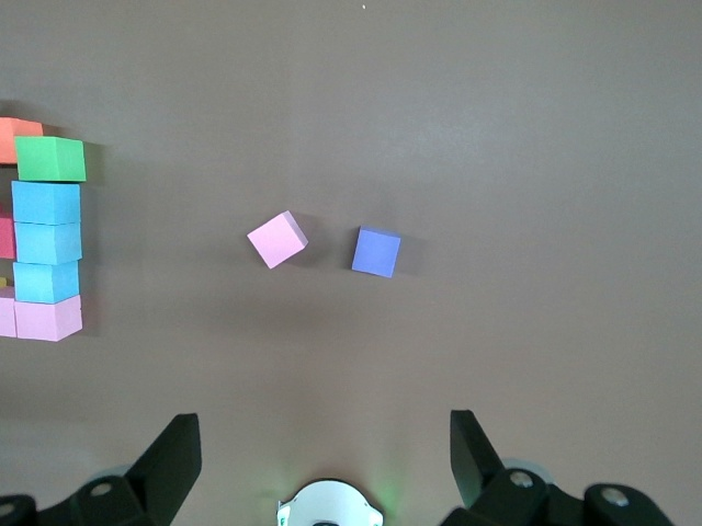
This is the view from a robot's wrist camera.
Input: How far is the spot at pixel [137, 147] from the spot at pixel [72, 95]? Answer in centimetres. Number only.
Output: 12.1
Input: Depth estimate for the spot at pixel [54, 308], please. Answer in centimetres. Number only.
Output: 64.2
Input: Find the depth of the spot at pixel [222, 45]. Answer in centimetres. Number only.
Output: 61.8
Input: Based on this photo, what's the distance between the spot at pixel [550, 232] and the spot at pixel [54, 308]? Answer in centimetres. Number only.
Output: 77.0
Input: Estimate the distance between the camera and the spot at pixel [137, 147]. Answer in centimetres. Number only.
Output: 65.0
